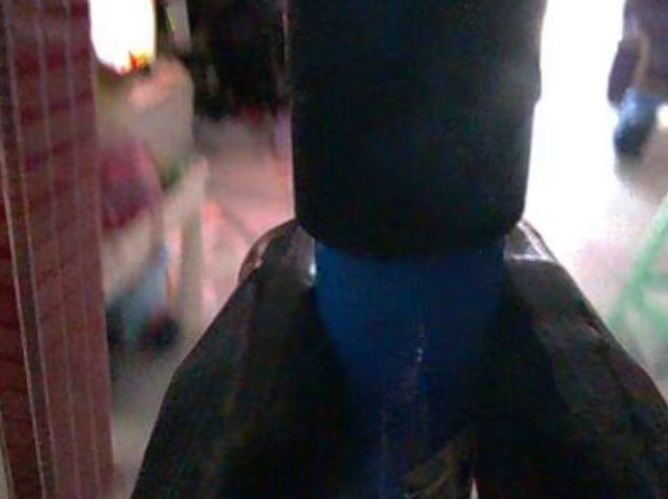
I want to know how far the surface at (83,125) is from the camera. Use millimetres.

753

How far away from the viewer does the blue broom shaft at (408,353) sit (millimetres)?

67

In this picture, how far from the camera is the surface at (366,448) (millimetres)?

73

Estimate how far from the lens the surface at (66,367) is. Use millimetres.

831

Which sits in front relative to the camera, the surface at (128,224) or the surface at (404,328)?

surface at (404,328)

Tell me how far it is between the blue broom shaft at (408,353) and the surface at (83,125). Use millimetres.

769

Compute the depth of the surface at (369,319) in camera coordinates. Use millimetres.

69

